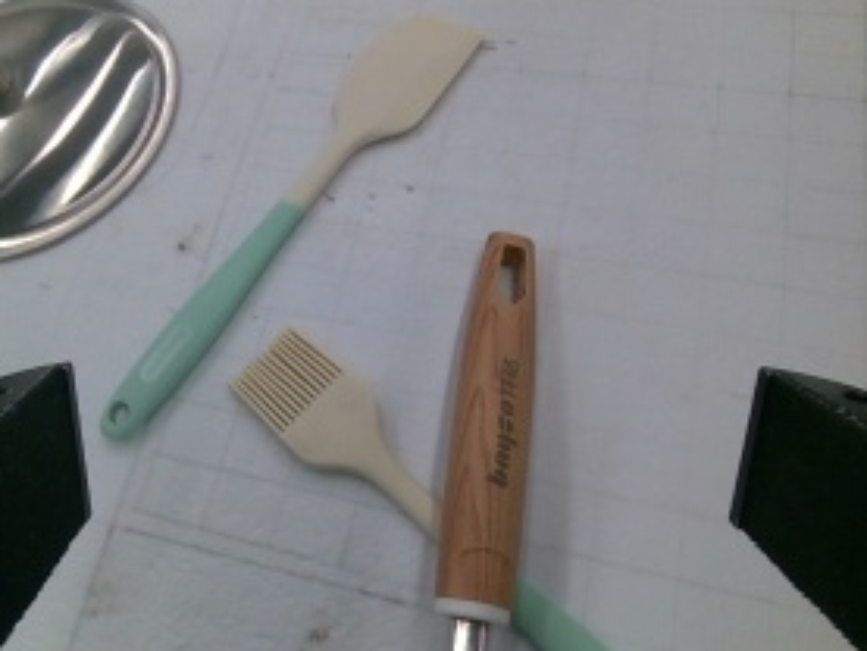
the wood-grain handle, width
Give it in centimetres.
Answer:
2.2 cm
Quick one: depth of the pale silicone basting brush @ x=314, y=405? Give it in centimetres.
Answer:
22.1 cm
